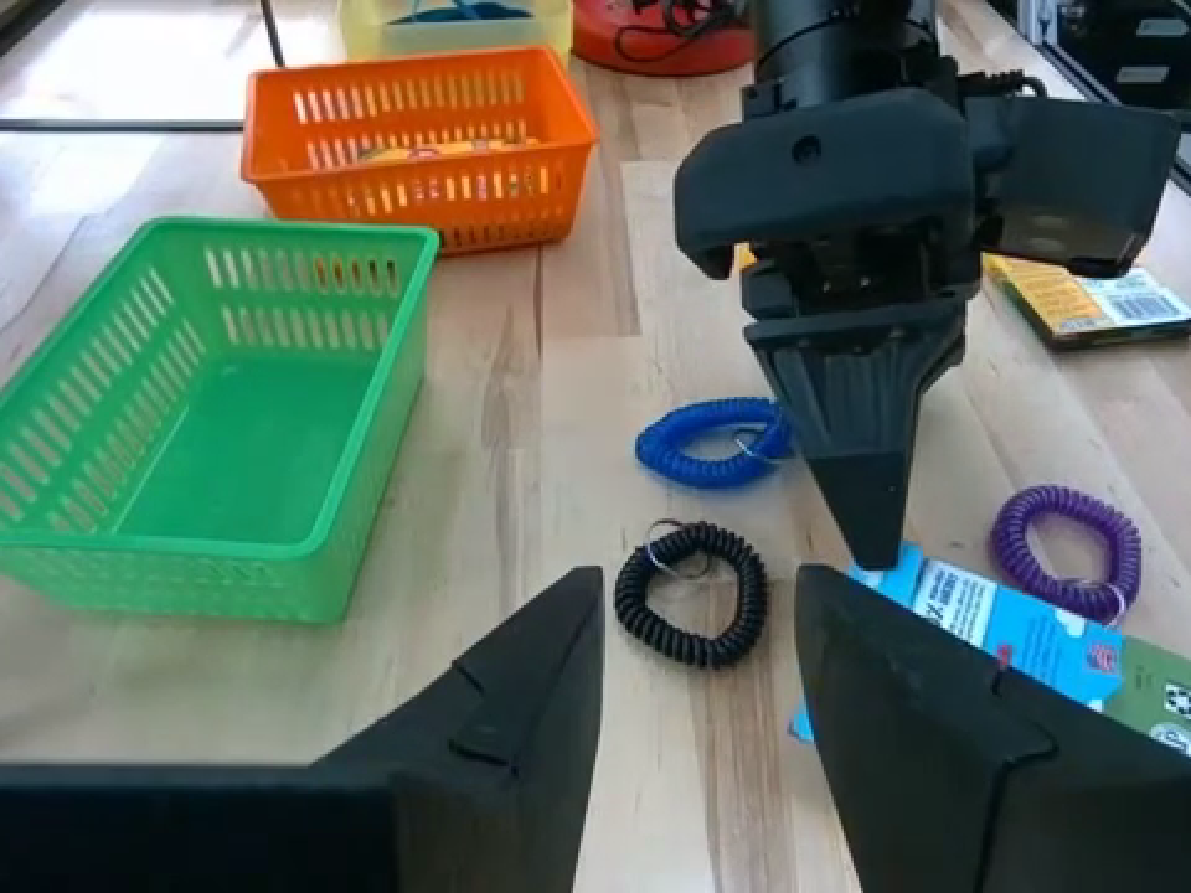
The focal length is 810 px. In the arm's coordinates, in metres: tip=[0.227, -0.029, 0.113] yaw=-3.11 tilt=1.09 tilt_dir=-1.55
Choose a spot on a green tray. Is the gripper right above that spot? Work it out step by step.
Green tray: pixel (160, 482)
Spot straight below the gripper: (661, 874)
Offset right in the image: about -0.177 m
Offset up in the image: about 0.126 m
Image right, in the arm's axes = (cos(yaw), sin(yaw)) = (cos(-3.11), sin(-3.11)) = (-1.000, -0.032)
Image up, in the arm's axes = (-sin(yaw), cos(yaw)) = (0.032, -1.000)
Move = offset right * image right + offset up * image up = -0.177 * (-1.000, -0.032) + 0.126 * (0.032, -1.000) = (0.181, -0.120) m
Goal = tip + move = (0.227, -0.029) + (0.181, -0.120) = (0.408, -0.149) m
Distance to move = sqrt(0.181^2 + (-0.120)^2) = 0.217 m
Lined up (within 0.02 m)? 0.217 >= 0.02, so no
